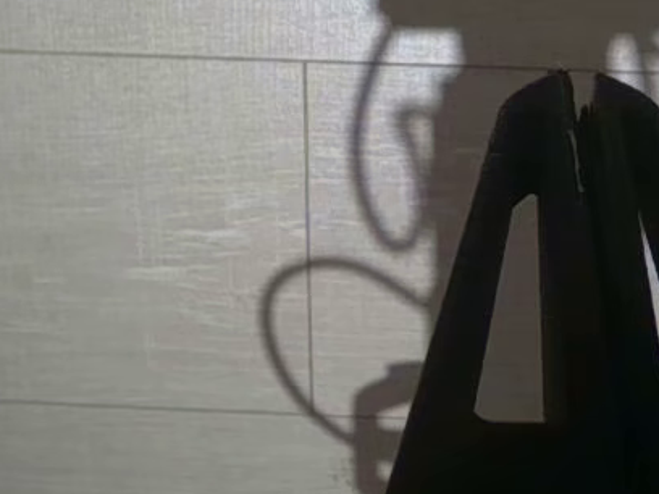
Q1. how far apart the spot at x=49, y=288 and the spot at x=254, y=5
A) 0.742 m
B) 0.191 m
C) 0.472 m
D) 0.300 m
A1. B

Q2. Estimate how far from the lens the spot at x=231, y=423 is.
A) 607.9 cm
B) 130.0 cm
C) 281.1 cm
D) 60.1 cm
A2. D

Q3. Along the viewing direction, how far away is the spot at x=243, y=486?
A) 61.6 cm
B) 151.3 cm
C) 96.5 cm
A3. A

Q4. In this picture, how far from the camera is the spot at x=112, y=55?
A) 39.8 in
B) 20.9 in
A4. B

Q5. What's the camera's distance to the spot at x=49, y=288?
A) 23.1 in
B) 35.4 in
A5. A

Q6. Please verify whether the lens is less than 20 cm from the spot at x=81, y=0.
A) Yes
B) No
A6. B

